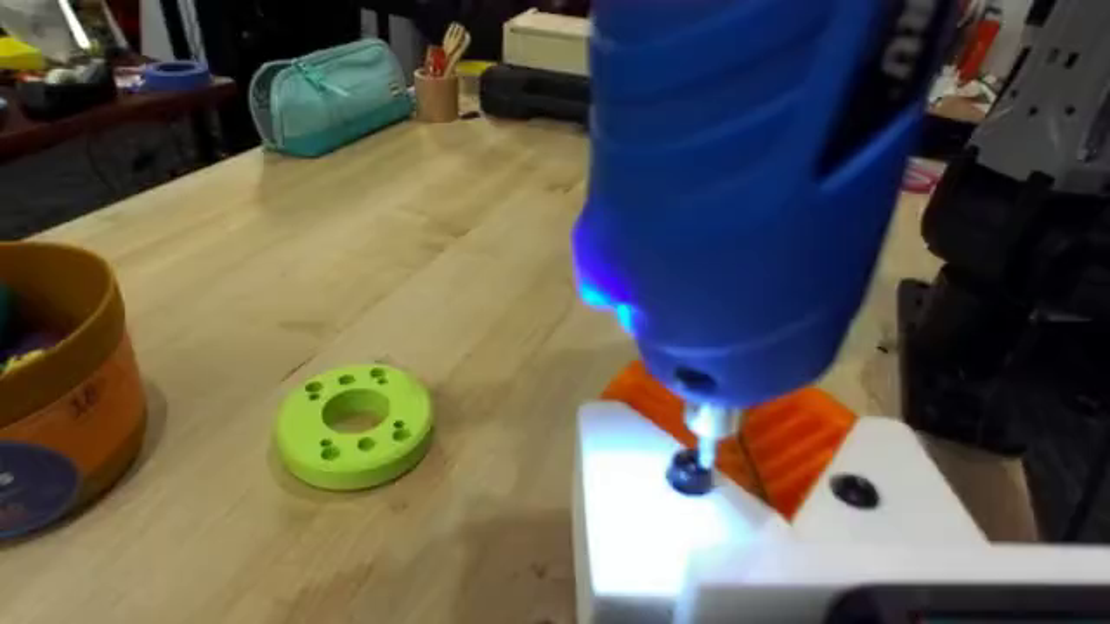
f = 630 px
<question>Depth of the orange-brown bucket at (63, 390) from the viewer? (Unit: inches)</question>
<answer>The depth is 11.2 inches.</answer>
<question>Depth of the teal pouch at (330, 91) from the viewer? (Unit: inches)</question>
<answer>The depth is 28.2 inches.</answer>
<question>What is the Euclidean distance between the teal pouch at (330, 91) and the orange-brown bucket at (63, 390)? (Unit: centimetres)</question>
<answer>They're about 52.1 centimetres apart.</answer>
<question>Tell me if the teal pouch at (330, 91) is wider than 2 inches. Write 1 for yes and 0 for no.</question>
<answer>1</answer>
